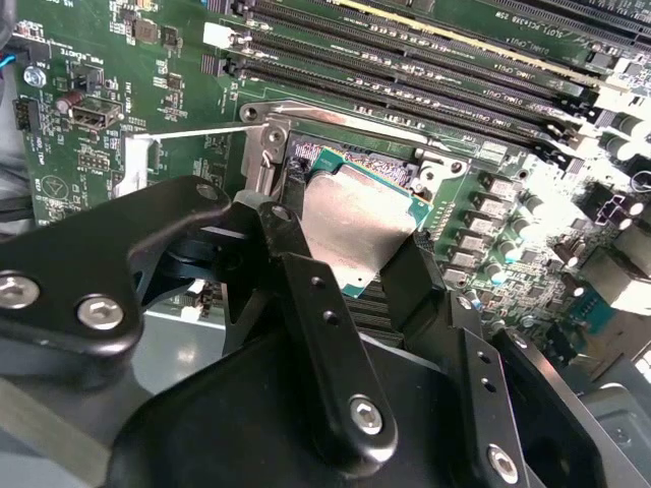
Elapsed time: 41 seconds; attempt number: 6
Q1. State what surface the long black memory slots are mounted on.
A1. They are mounted on a green circuit board.

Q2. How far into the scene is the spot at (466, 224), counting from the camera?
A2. 7.7 inches

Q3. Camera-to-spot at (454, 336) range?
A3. 4.0 inches

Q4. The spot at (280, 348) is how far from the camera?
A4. 3.0 inches

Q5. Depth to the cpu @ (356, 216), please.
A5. 5.7 inches

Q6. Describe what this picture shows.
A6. A black robotic gripper is positioned at a CPU by an open socket on a green computer motherboard.

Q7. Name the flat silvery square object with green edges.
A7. A CPU

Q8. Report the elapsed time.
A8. The elapsed time is 41 seconds.

